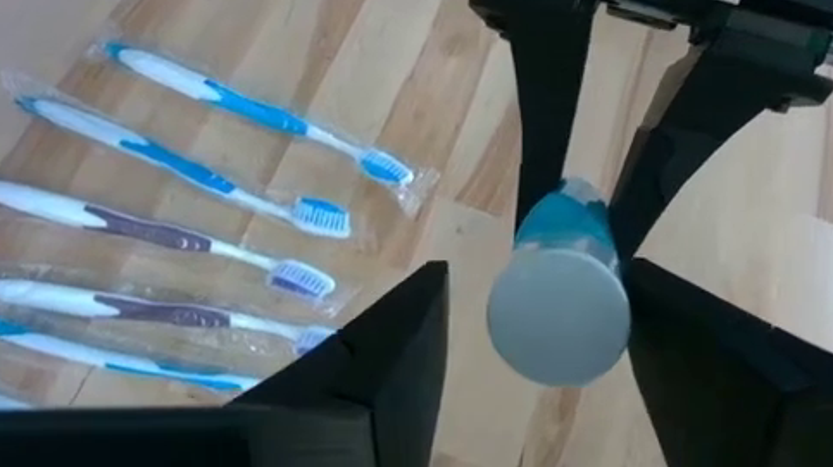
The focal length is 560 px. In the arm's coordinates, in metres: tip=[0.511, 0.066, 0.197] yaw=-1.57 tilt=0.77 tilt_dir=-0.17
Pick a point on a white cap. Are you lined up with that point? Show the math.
White cap: pixel (557, 304)
Going straight down, the gripper lands at: (546, 289)
Offset right in the image ≈ -0.002 m
Offset up in the image ≈ -0.005 m
Image right, in the arm's axes = (cos(yaw), sin(yaw)) = (cos(-1.57), sin(-1.57)) = (0.001, -1.000)
Image up, in the arm's axes = (-sin(yaw), cos(yaw)) = (1.000, 0.001)
Move = offset right · image right + offset up · image up = -0.002 · (0.001, -1.000) + (-0.005) · (1.000, 0.001) = (-0.005, 0.002) m
New position = tip + move = (0.511, 0.066) + (-0.005, 0.002) = (0.506, 0.068) m
Distance to move = √((-0.005)² + 0.002²) = 0.005 m
Lined up (within 0.02 m)? 0.005 < 0.02, so yes
